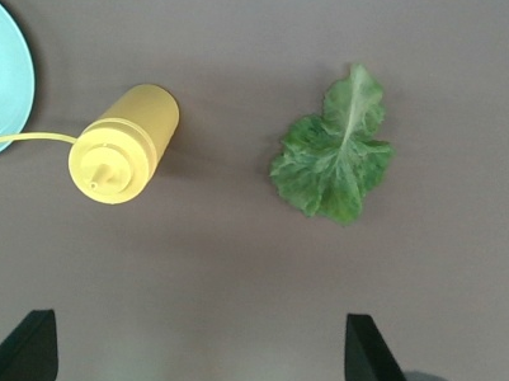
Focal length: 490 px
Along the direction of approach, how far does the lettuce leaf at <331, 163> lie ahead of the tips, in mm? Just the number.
351
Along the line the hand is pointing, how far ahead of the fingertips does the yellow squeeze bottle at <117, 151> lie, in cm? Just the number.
20
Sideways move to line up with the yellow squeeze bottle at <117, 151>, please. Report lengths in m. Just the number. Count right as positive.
-0.07
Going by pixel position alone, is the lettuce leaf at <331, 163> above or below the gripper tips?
above
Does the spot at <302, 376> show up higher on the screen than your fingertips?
no
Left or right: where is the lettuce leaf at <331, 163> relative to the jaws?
right
